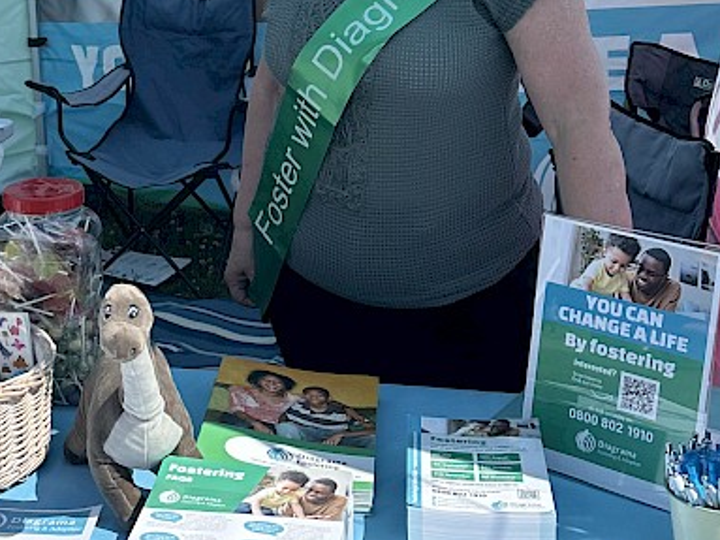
Q: Tell me the distance between the camera and the fostering brochure at pixel (621, 352). I need it in feet. Leave out the unit.
A: 5.8
Q: Camera distance of point (578, 153) (feet)? Leave out the unit.
A: 6.6
Q: How far does the camera sit from the glass jar with sweets (feet)? Leave out the unit.
A: 6.3
Q: From this vantage point, how far off is point (713, 493) (feet)? Leave out the unit.
A: 5.1
Q: How far is it from point (692, 268) over to the glass jar with sweets at pixel (51, 270) (feet)? Leave out the unit.
A: 2.4
